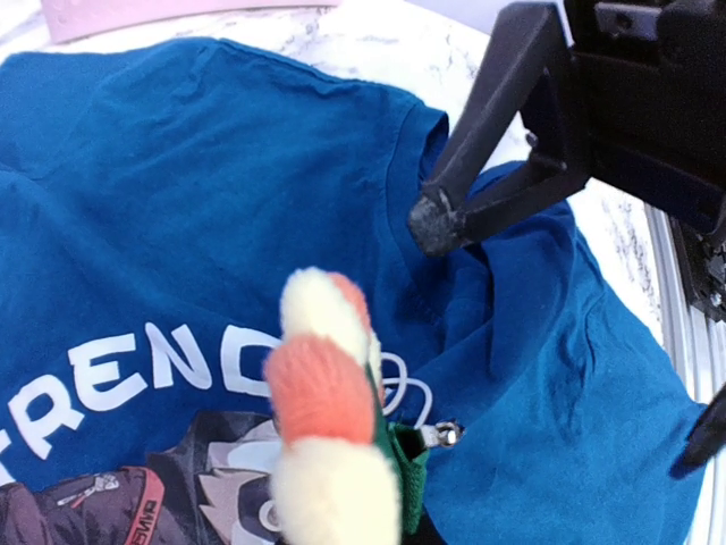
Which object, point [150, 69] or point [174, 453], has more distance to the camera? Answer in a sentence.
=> Point [150, 69] is farther.
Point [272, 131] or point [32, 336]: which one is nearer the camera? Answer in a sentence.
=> Point [32, 336] is nearer the lens.
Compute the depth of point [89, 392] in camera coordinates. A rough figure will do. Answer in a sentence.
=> The camera is 11 centimeters from point [89, 392].
